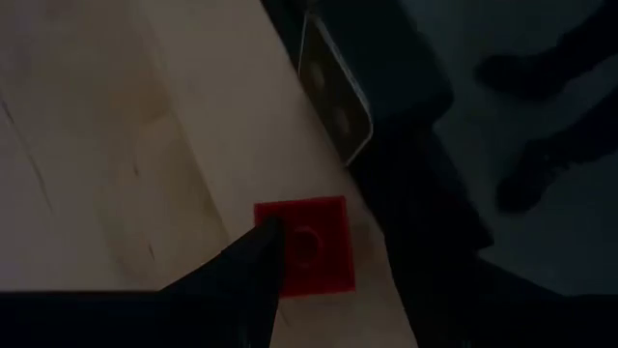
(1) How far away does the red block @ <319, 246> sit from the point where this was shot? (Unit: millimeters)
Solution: 106 millimetres
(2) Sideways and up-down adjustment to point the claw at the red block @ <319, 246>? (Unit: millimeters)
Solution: 7 millimetres left, 3 millimetres down
